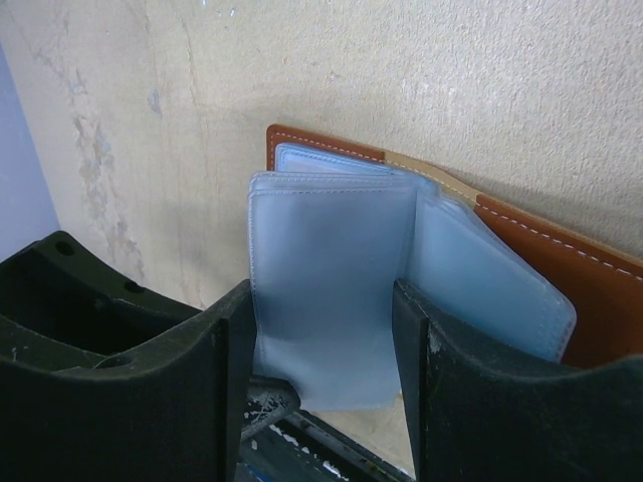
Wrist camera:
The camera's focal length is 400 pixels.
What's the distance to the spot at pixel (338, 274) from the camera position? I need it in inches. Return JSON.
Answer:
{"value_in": 5.3}
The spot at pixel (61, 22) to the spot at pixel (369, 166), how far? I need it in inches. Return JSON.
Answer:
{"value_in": 12.2}
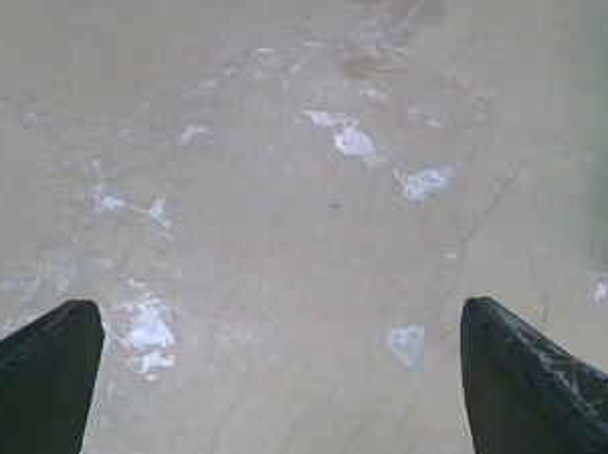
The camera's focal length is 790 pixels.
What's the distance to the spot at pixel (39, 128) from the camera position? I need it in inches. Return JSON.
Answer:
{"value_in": 14.3}
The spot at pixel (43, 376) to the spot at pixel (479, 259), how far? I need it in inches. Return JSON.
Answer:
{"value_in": 9.7}
